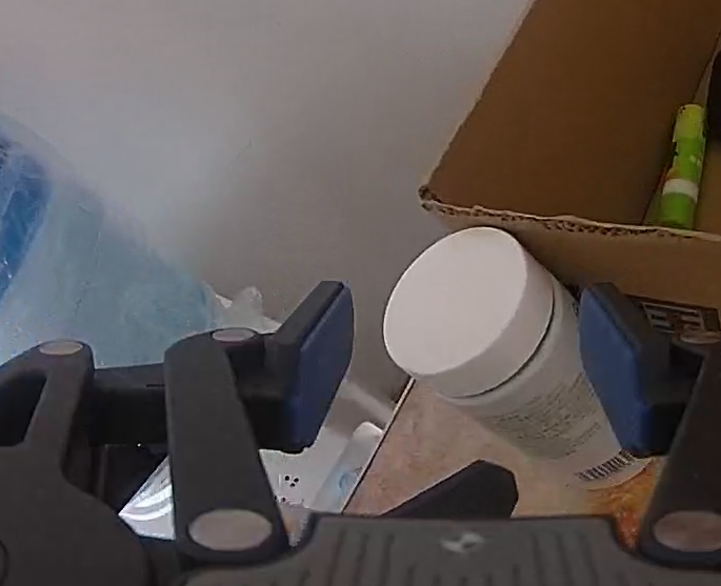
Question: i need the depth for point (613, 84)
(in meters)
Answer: About 0.319 meters

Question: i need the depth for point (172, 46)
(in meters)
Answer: About 0.821 meters

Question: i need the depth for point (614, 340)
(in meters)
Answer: About 0.106 meters

